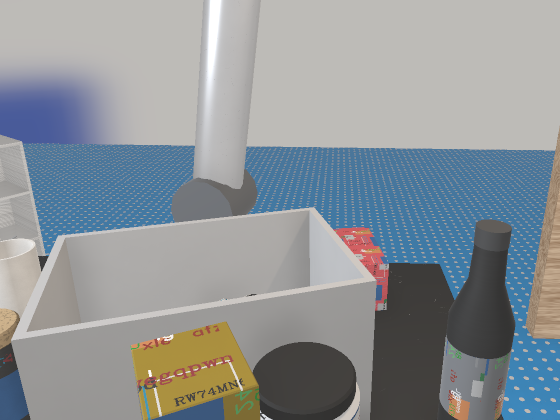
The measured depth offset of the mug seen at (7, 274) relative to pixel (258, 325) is 23.1 cm.
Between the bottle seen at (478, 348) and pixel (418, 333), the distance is 23.4 cm.
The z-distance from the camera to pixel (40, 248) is 216.2 cm.
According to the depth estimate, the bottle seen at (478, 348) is 42.1 cm from the camera.
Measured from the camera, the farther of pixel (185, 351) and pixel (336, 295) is pixel (336, 295).
